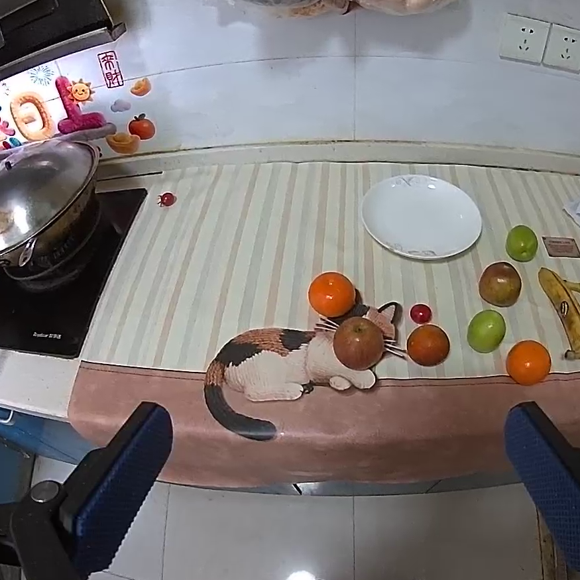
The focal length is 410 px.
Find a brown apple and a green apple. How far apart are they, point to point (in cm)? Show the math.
Brown apple: at (357, 339), depth ≈ 49.9 cm
Green apple: at (486, 331), depth ≈ 51.2 cm
Gap across the image ≈ 17.3 cm
Depth gap = 51.2 - 49.9 = 1.3 cm
Total distance = √(gap across the image² + depth gap²) = √(17.3² + 1.3²) = 17.3 cm
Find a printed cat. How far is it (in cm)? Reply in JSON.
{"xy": [272, 363], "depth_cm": 54.0}
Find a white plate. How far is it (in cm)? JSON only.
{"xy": [419, 217], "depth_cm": 69.7}
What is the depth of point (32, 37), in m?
0.46
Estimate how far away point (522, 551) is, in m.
0.97
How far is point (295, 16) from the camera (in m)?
0.54
